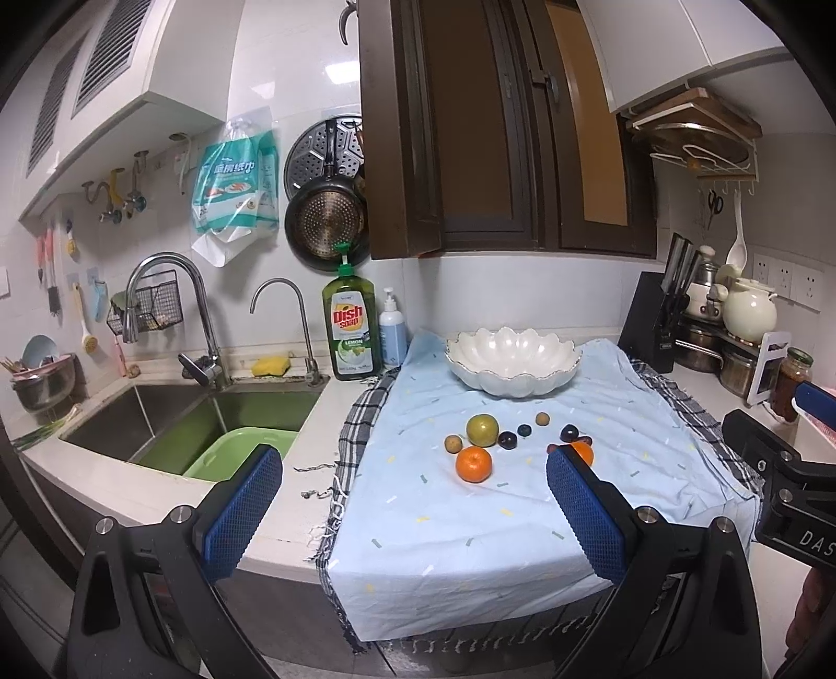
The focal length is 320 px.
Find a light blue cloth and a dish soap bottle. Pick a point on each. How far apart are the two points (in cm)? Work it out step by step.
Light blue cloth: at (431, 550), depth: about 28.2 cm
Dish soap bottle: at (349, 295), depth: about 63.3 cm
Difference in the image plane: about 35.0 cm
Depth difference = 63.3 - 28.2 = 35.1 cm
Total distance = sqrt(difference in the image plane^2 + depth difference^2) = sqrt(35.0^2 + 35.1^2) = 49.6 cm
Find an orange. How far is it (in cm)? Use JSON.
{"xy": [474, 465], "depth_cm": 37.2}
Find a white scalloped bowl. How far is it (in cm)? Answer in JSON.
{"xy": [509, 364], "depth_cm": 70.3}
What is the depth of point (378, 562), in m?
0.271
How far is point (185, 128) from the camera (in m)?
0.511
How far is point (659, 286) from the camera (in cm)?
54.3
